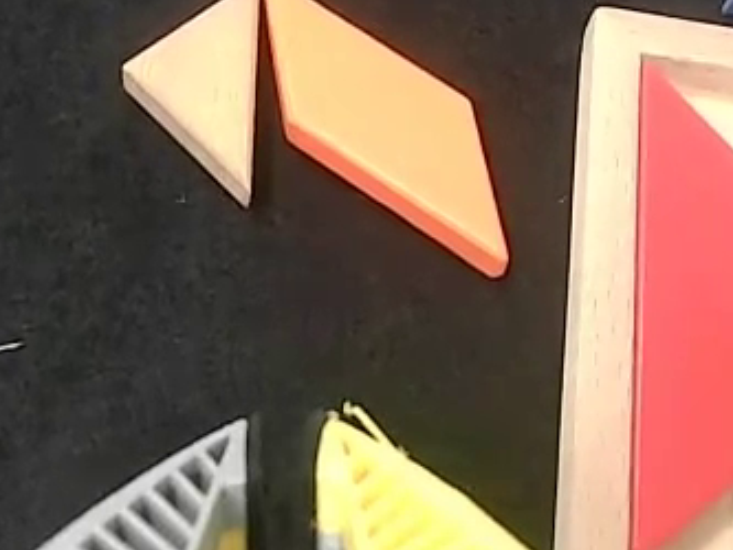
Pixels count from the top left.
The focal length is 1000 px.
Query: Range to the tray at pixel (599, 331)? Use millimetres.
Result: 179 millimeters.
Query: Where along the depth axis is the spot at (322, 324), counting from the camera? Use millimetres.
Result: 177 millimeters.
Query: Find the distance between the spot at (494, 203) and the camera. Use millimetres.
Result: 183 millimeters.
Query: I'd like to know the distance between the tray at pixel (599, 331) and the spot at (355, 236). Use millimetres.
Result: 47 millimeters.
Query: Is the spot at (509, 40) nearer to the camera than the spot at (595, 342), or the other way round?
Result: The spot at (595, 342).
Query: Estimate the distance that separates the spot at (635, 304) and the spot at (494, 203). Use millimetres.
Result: 31 millimeters.
